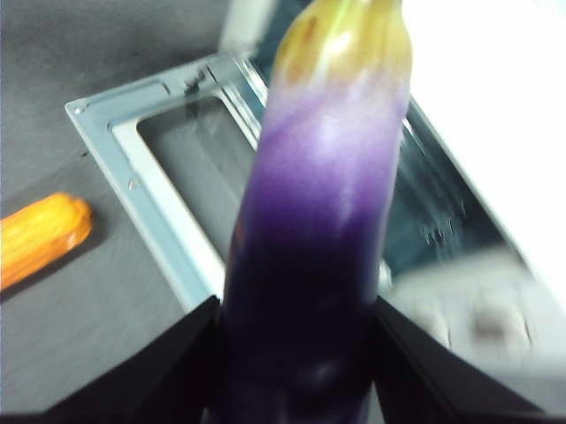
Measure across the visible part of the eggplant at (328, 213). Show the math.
Actual size ≈ 3.4 cm
Edges: (242, 202), (386, 221)
Size in the image = √((386 - 242)² + (221 - 202)²) = 145 px
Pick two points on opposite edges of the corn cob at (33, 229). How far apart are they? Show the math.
Actual size ≈ 4.6 cm
Edges: (21, 209), (53, 262)
Size in the image = √((53 - 21)² + (262 - 209)²) = 62 px
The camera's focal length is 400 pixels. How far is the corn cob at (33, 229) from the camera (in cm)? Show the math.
Depth = focal length × actual size / size in the image = 400 × 4.6 / 62 = 29.7 cm
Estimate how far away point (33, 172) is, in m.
0.34
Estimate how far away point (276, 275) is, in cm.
8.3
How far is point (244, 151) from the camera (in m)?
0.42
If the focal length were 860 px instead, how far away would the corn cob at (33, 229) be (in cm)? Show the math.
Depth = focal length × actual size / size in the image = 860 × 4.6 / 62 = 63.8 cm
